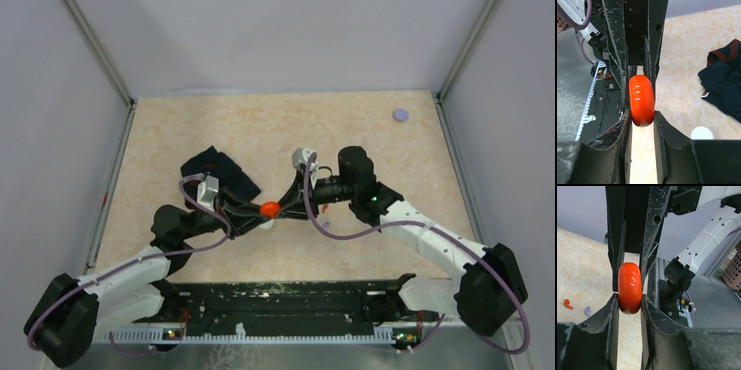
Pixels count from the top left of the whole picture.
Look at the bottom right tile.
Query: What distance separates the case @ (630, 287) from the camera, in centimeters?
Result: 12.0 cm
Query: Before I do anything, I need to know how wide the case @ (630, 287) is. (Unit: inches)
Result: 0.8 in
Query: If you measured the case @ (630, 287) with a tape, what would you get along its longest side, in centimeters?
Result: 4.5 cm
